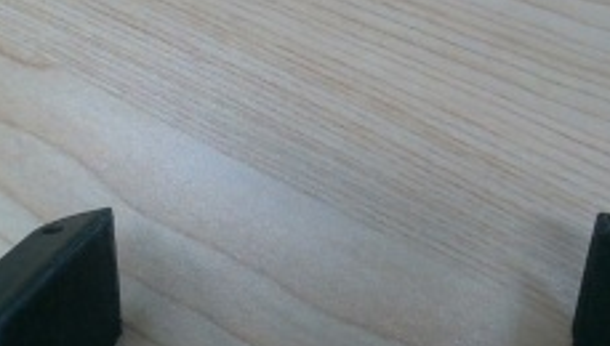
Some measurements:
What's the z-distance of the point at x=65, y=171 from the camera? Answer in a sentence.
It's about 0.117 m away.
Could you estimate how far the point at x=227, y=25 is from the camera? Tell me briefly.
Looks like 0.138 m.
Could you estimate how far the point at x=131, y=198 is from the camera? Tell me briefly.
Around 0.114 m.
How far is the point at x=286, y=272 away from the point at x=542, y=203? Tell me briefly.
About 0.052 m.
So how far away from us is the point at x=286, y=272 in this picture? Tell me briefly.
0.106 m from the camera.
Of the two, the point at x=398, y=67 and the point at x=352, y=248, which is closest to the camera? Answer in a sentence.
The point at x=352, y=248 is nearer the lens.
How far off is the point at x=542, y=203 from whoever took this picture? Tell me briefly.
Looks like 0.114 m.
